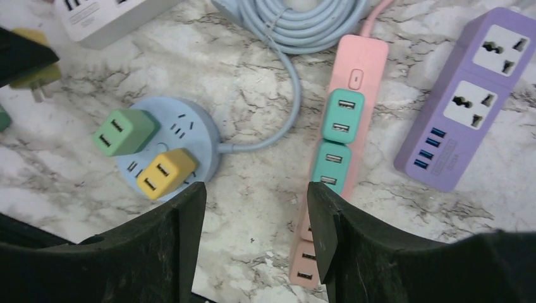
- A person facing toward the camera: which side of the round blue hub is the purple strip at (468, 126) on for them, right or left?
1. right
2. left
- 2
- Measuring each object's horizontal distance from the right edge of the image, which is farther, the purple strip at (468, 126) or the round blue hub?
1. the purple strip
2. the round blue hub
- 2
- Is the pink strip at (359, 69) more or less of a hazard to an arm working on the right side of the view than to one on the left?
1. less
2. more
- 2
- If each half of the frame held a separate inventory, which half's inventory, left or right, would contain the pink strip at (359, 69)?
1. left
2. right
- 2
